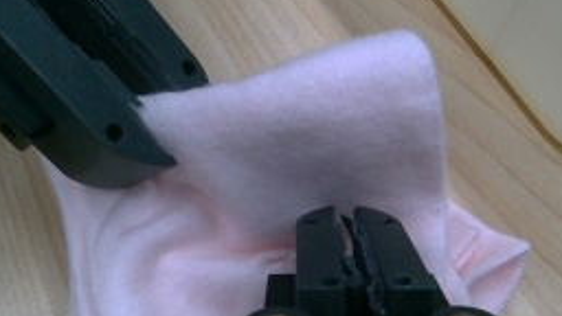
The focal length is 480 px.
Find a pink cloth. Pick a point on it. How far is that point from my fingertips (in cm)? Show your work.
Where the fingertips would meet: pixel (342, 242), depth ≈ 11.2 cm
Pink cloth: pixel (306, 137), depth ≈ 8.2 cm
Forward = object depth − fingertip depth = 8.2 − 11.2 = -3.0 cm
Right of the fingertips ≈ -0.9 cm
Down from the fingertips ≈ -2.0 cm
Distance = √(forward² + right² + down²) = √((-3.0)² + (-0.9)² + (-2.0)²) = 3.7 cm
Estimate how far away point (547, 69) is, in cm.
14.1
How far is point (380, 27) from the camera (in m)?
0.168
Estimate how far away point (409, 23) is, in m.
0.171
